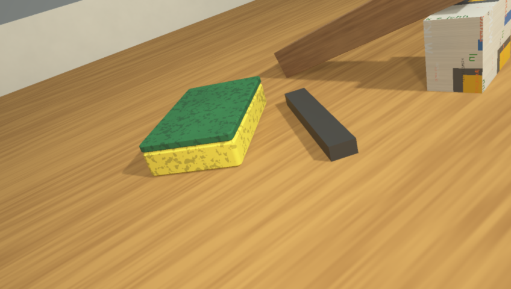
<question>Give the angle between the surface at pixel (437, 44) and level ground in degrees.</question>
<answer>90</answer>
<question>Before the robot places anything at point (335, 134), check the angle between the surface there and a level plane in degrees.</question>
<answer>0</answer>
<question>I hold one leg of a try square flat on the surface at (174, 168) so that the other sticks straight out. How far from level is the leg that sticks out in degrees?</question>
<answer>0</answer>
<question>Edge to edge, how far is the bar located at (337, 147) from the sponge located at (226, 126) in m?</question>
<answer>0.019</answer>
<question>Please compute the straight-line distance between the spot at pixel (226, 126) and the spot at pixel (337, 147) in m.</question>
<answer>0.074</answer>
